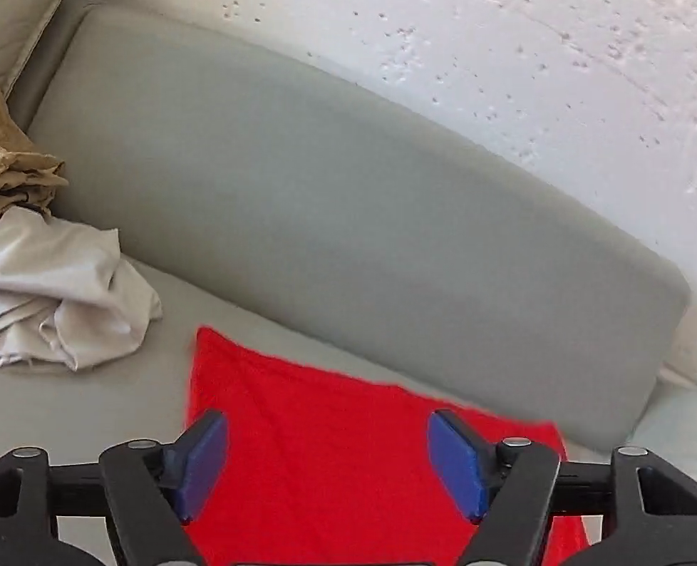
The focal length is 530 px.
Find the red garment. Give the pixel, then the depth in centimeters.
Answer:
(330, 462), 41.9 centimeters

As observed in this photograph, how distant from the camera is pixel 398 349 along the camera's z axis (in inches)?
23.09

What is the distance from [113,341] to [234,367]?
4.34 inches

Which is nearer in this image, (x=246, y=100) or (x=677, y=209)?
(x=246, y=100)

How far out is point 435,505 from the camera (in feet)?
1.382

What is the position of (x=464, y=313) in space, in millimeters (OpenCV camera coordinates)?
(130, 34, 586)

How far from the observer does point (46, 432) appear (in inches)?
12.51

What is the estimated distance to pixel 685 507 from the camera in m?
0.070

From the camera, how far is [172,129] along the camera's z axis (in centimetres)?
57.0

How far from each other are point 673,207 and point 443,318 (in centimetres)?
39.7

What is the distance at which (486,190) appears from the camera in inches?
22.97

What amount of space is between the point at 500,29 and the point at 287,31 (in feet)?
0.904

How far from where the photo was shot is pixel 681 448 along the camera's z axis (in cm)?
55.8

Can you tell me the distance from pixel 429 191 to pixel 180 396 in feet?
1.127

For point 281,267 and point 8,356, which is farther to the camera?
point 281,267

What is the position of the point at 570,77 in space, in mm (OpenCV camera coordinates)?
(289, -267, 610)

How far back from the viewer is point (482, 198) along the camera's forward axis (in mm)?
583
